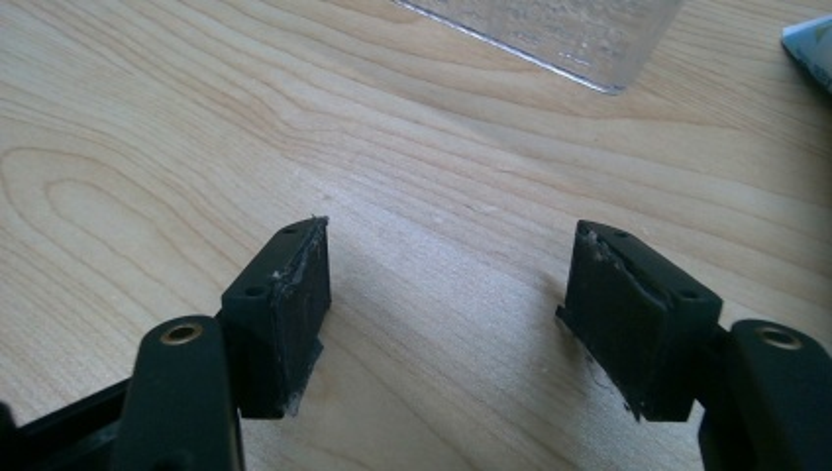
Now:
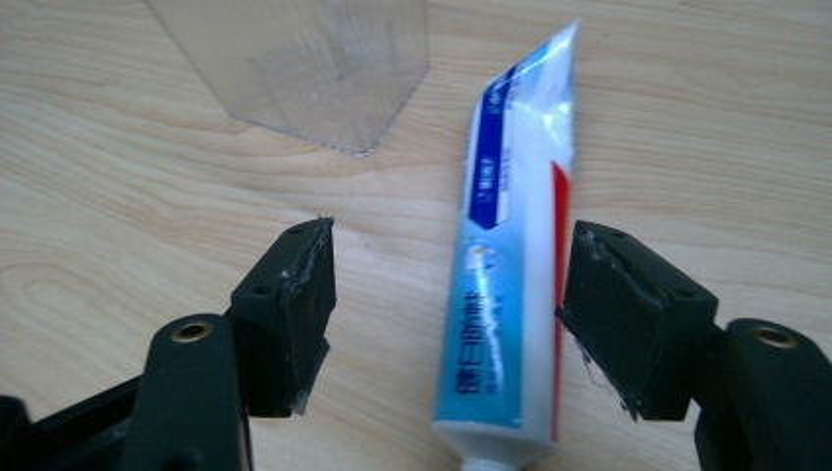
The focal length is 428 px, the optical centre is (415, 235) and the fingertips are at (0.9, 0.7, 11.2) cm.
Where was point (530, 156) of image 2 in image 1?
out of view
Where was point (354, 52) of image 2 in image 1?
out of view
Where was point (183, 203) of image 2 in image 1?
[319, 105]
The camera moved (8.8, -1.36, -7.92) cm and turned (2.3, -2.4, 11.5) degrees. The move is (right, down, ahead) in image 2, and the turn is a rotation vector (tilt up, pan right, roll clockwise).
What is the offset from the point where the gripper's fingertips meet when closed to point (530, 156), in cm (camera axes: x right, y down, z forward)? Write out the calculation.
Match in image 1: out of view, so can't triangulate
Estimated depth ≈ 16.8 cm
Right of the camera = (x - centre x) * depth / focal length = (530 - 415) * 16.8 / 428 = 4.5 cm
Down from the camera = (y - centre y) * depth / focal length = (156 - 235) * 16.8 / 428 = -3.1 cm
Offset = (right, down, depth) - fingertips = (4.5, -3.1, 16.8) - (0.9, 0.7, 11.2) = (3.6, -3.8, 5.6) cm
Is that point where the fingertips would close? no
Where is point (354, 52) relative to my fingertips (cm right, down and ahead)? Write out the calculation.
Match in image 1: out of view, so can't triangulate
Estimated depth ≈ 17.5 cm
Right of the camera = (x - centre x) * depth / focal length = (354 - 415) * 17.5 / 428 = -2.5 cm
Down from the camera = (y - centre y) * depth / focal length = (52 - 235) * 17.5 / 428 = -7.5 cm
Offset = (right, down, depth) - fingertips = (-2.5, -7.5, 17.5) - (0.9, 0.7, 11.2) = (-3.4, -8.2, 6.3) cm
Is that point where the fingertips would close? no
